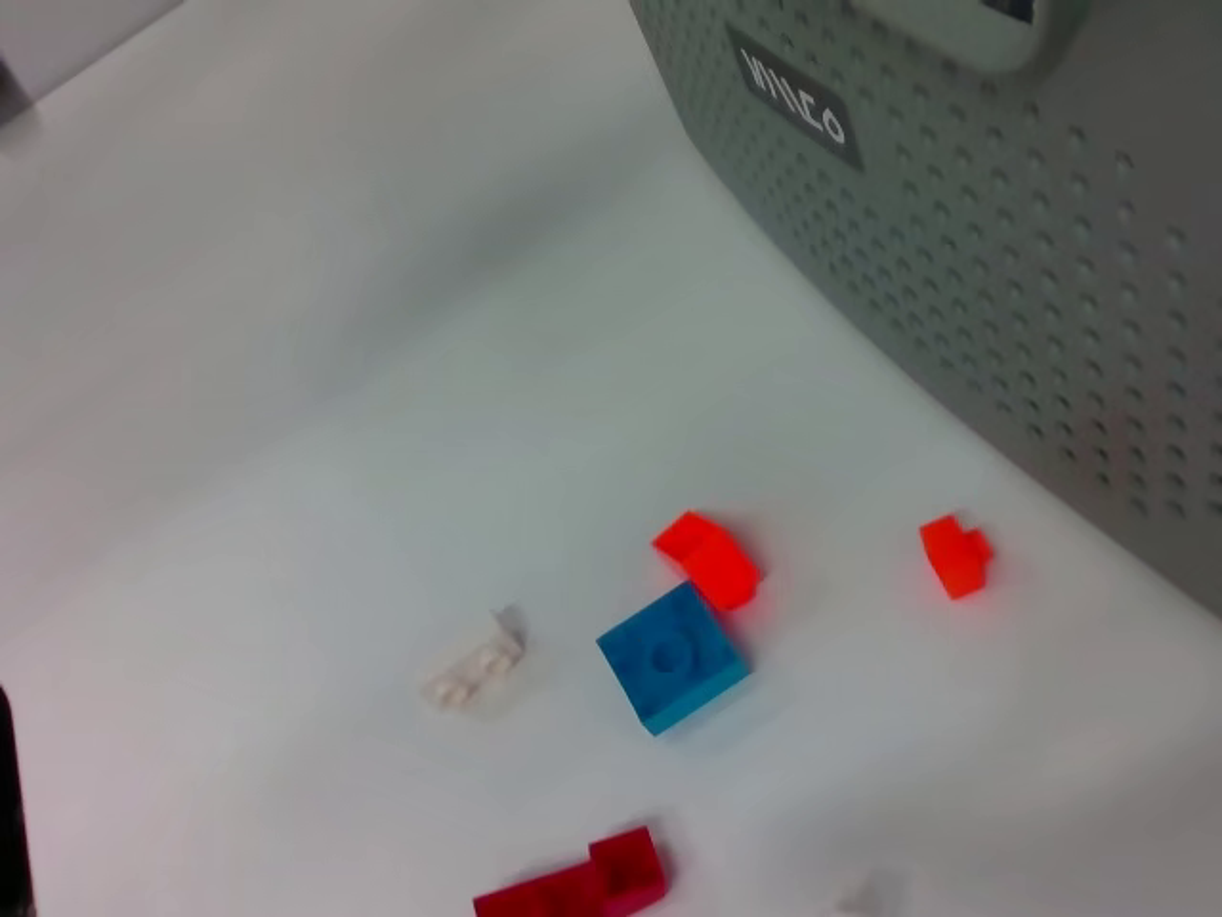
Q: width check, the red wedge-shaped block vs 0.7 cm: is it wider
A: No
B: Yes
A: B
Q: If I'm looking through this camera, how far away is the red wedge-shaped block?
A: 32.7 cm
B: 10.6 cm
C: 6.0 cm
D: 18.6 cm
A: A
